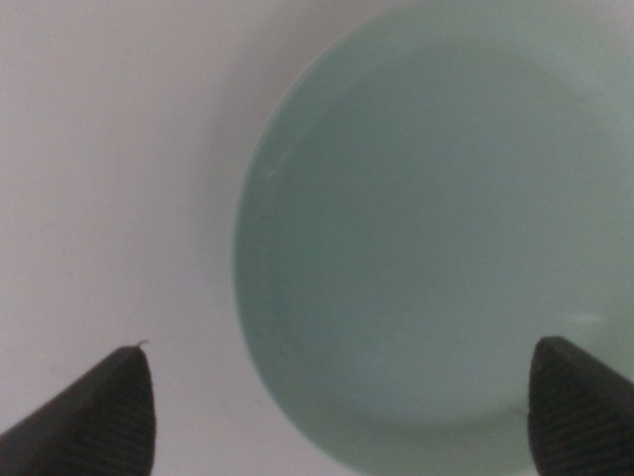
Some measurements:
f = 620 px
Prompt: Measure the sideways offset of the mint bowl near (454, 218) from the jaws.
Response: Right by 5 cm.

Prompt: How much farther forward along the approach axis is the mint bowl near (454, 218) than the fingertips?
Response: 13 cm.

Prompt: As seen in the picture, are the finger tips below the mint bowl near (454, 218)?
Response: Yes.

